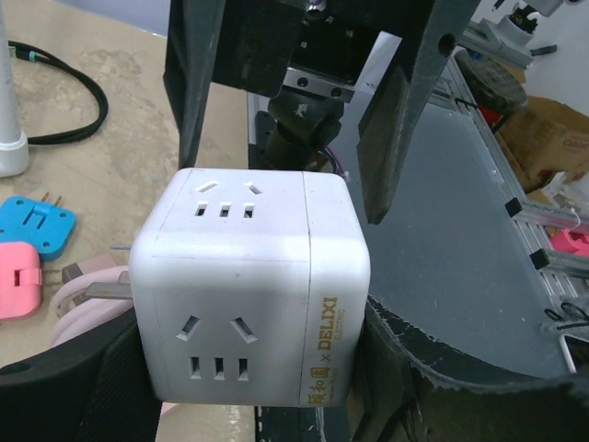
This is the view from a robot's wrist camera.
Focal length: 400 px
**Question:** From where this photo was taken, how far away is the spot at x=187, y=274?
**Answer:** 89 mm

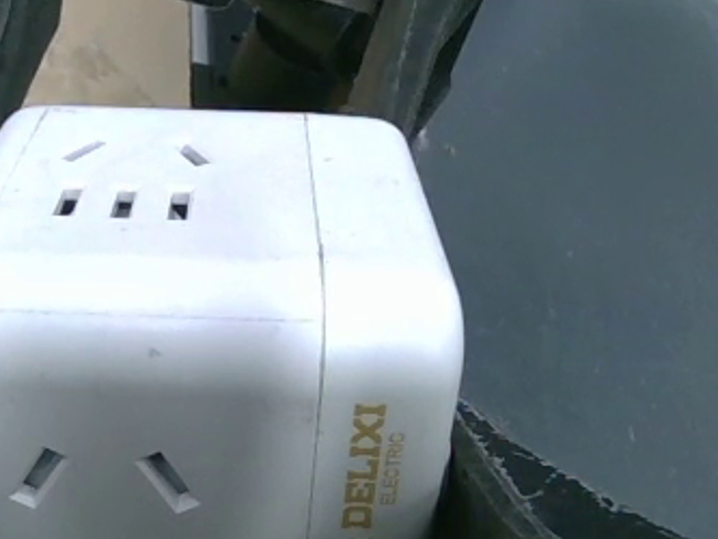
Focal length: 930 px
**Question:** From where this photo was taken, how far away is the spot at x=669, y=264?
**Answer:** 662 mm

